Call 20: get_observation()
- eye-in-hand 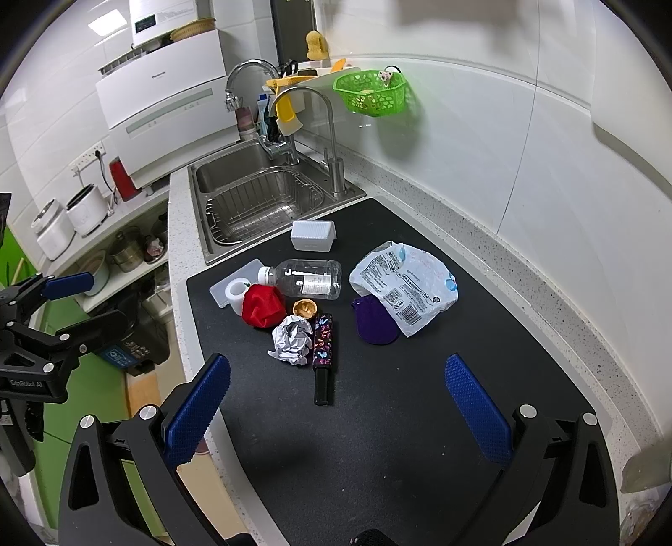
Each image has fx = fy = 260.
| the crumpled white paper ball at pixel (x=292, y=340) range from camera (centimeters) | 31.0 |
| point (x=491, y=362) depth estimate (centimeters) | 30.7 |
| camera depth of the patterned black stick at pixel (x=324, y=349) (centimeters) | 32.5 |
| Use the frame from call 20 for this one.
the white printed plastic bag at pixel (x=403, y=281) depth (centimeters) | 34.8 |
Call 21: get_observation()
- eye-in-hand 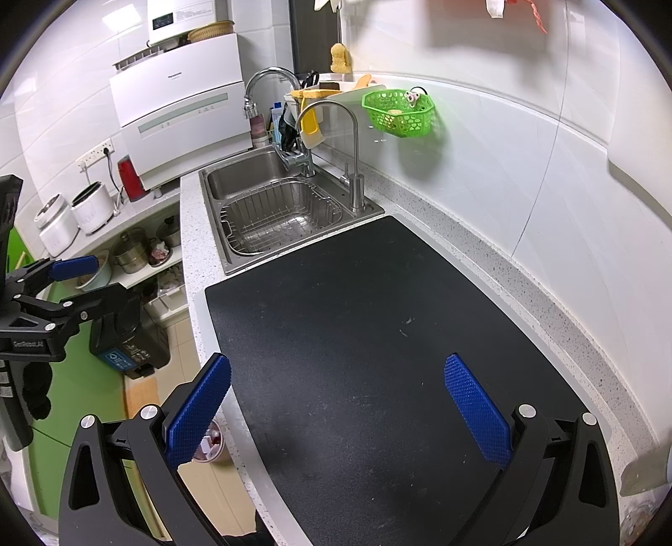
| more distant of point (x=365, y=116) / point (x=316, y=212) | point (x=316, y=212) |
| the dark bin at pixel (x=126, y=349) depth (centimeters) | 97.0 |
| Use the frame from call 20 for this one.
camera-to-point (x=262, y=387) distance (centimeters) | 31.5 |
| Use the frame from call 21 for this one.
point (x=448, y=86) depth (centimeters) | 33.3 |
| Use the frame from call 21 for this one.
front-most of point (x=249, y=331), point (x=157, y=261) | point (x=249, y=331) |
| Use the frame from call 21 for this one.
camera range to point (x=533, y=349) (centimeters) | 33.7 |
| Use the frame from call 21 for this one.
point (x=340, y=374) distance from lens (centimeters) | 34.3 |
